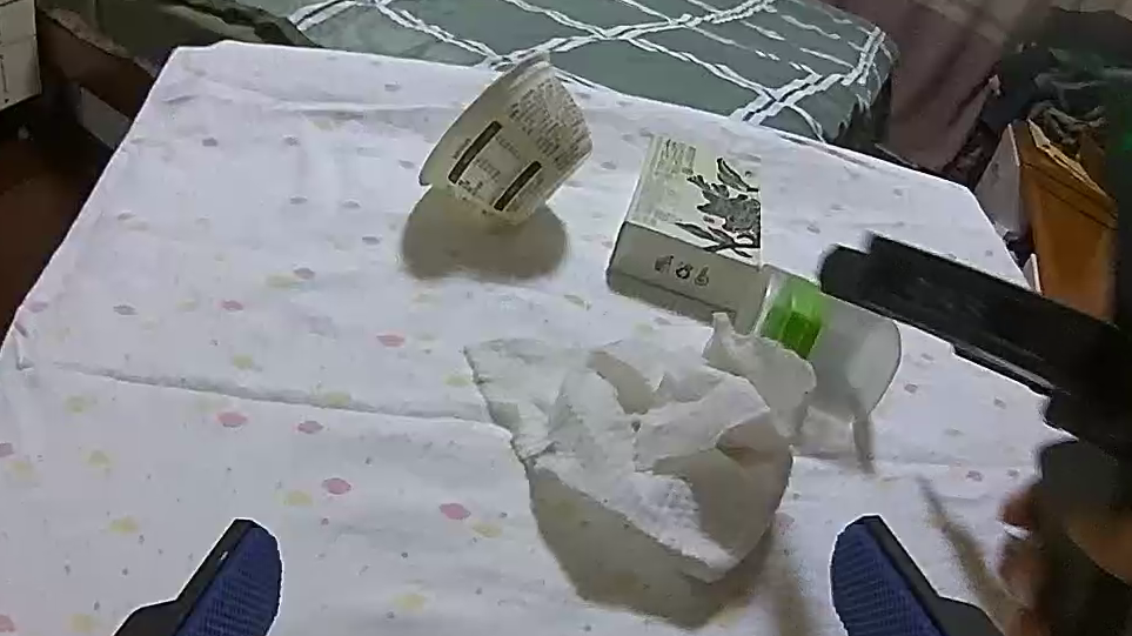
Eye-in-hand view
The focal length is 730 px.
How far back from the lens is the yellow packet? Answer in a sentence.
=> I'd need a view that shows the yellow packet, and this one doesn't.
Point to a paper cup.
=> (508, 146)
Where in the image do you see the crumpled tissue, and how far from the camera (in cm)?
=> (649, 446), 24.9 centimeters
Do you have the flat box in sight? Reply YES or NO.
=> YES
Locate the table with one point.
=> (226, 316)
